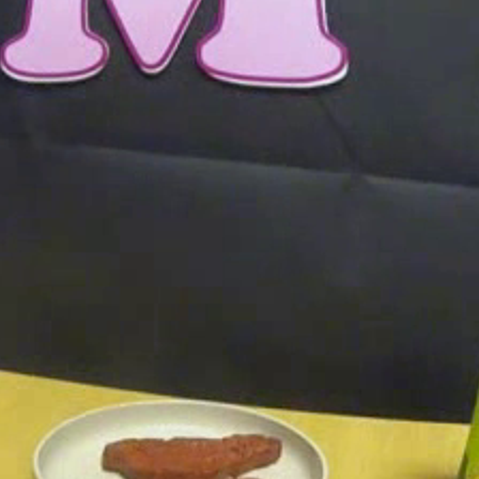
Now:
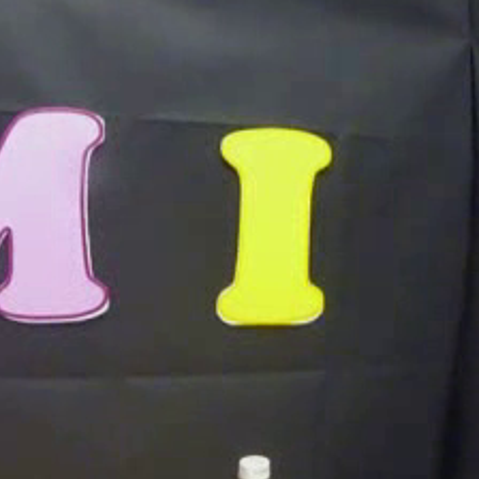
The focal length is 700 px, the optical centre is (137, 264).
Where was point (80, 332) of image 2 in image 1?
[307, 106]
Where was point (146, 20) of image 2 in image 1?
out of view
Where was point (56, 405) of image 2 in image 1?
[270, 206]
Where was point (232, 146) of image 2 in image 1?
out of view
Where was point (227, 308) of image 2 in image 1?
out of view
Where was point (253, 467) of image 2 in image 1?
out of view
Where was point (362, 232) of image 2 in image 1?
out of view
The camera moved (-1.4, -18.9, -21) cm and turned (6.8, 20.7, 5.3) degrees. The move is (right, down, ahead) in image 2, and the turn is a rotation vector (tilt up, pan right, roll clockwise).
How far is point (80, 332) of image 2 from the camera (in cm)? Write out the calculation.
In image 1: (307, 106)
Lens distortion: too large to triangulate
Depth ≈ 87.2 cm
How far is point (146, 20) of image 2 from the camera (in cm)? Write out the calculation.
In image 1: out of view, so can't triangulate
Depth ≈ 87.9 cm
